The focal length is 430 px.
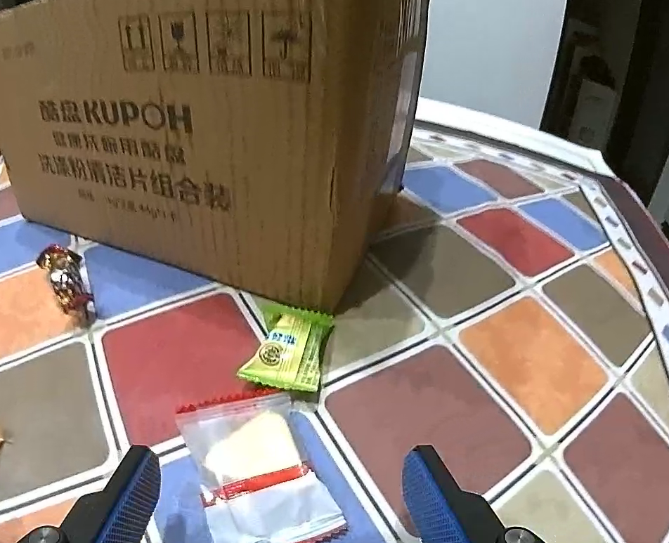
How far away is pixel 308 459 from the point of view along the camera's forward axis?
0.134 meters

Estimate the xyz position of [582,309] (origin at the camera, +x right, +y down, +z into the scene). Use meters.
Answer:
(0.151, 0.017, 0.232)

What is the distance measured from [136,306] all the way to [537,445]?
196 millimetres

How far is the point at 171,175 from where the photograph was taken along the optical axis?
0.585 ft

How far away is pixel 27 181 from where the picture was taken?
221mm

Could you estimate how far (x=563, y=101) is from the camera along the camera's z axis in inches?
109.09

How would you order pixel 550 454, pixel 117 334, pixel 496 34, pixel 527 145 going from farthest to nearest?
1. pixel 496 34
2. pixel 527 145
3. pixel 117 334
4. pixel 550 454

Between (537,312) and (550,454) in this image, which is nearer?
(550,454)

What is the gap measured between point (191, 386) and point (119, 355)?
0.039 metres

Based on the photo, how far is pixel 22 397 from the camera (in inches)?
5.75

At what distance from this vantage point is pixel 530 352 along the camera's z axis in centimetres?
20.0

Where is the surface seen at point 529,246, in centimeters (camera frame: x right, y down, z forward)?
(13.4, -2.0, 27.8)

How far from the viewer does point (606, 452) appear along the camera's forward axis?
0.156 meters

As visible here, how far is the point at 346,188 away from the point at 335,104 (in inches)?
1.33

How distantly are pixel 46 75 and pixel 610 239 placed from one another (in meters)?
0.404

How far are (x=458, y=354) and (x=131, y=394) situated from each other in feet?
0.477

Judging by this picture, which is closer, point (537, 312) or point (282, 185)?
point (282, 185)

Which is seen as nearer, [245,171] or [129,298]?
[245,171]

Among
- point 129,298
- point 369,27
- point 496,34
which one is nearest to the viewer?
point 369,27

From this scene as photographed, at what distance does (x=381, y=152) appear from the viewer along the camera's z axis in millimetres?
193

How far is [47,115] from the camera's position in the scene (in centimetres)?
17.9

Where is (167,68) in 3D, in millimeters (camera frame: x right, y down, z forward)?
(-60, -80, 145)

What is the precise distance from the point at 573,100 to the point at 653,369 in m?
3.317
